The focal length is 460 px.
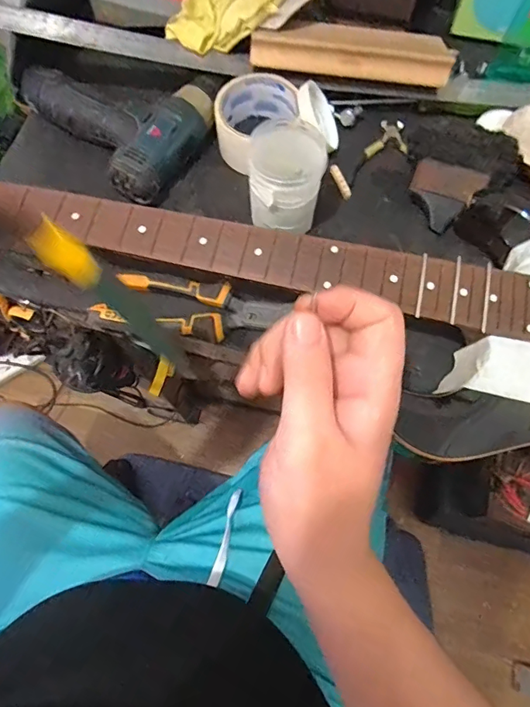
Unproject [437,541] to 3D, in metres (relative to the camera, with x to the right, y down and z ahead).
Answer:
(0.394, 0.429, 1.050)

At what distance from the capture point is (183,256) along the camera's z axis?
1.261ft

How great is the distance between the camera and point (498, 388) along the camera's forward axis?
357mm

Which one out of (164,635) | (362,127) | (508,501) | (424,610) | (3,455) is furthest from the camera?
(424,610)

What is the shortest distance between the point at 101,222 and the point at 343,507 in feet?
1.018

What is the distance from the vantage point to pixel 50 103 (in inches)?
18.87

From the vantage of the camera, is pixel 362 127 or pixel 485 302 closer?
pixel 485 302

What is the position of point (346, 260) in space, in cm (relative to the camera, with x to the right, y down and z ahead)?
(6.8, -7.7, 38.1)

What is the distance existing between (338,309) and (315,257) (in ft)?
0.530

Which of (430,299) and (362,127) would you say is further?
(362,127)

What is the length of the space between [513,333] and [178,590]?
0.407 meters

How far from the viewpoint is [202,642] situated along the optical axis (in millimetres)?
461

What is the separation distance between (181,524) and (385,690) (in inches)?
13.83

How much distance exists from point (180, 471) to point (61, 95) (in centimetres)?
90.5

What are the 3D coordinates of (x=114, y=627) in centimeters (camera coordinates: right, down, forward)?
(-14.8, 26.9, 45.2)

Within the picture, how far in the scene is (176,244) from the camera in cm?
38.5

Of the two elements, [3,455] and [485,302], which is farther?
[3,455]

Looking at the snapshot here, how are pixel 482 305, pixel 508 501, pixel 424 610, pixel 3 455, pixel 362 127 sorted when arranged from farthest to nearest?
pixel 424 610, pixel 508 501, pixel 3 455, pixel 362 127, pixel 482 305

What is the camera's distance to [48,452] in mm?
621

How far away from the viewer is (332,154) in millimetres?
494

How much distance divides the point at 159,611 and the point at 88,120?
51.1 cm

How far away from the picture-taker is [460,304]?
367 millimetres

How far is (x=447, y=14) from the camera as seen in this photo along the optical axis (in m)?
0.569
